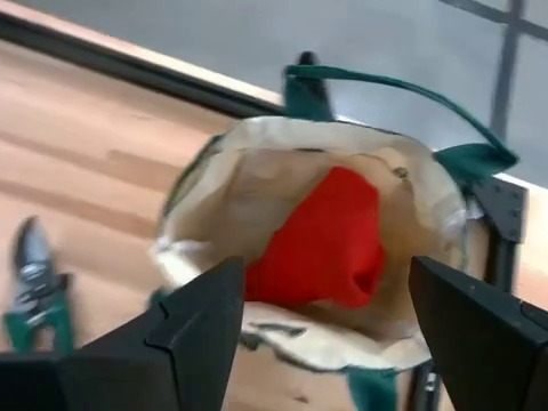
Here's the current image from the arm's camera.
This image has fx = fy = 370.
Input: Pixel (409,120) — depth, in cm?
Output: 136.2 cm
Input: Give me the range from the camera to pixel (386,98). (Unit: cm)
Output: 137.9 cm
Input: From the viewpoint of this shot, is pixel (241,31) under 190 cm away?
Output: yes
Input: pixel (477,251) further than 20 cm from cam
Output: yes
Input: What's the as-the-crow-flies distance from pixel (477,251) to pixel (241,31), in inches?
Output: 52.2 in
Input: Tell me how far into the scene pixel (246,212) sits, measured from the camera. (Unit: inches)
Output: 13.3 in
